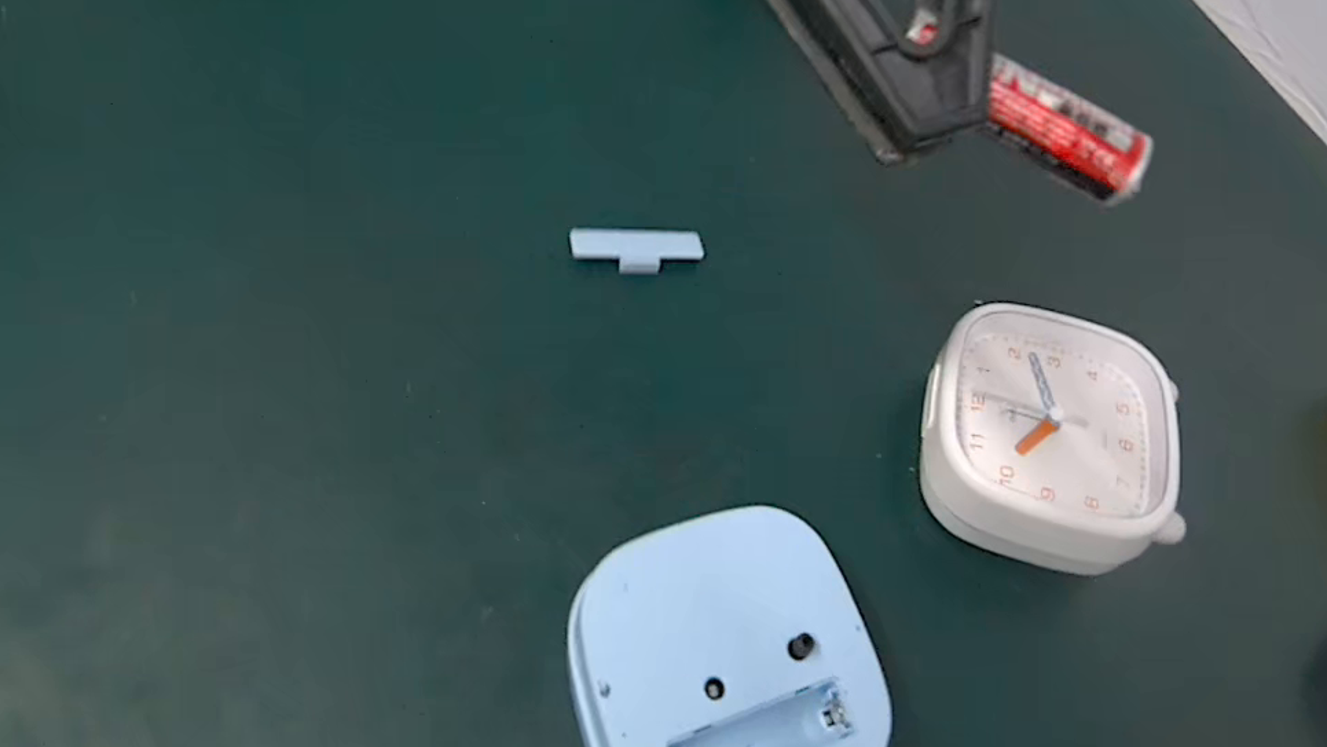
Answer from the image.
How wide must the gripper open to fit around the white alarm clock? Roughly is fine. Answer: Approx. 100 mm.
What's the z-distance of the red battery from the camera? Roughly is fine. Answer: Approx. 181 mm.
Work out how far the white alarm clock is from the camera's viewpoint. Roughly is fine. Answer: Approx. 377 mm.
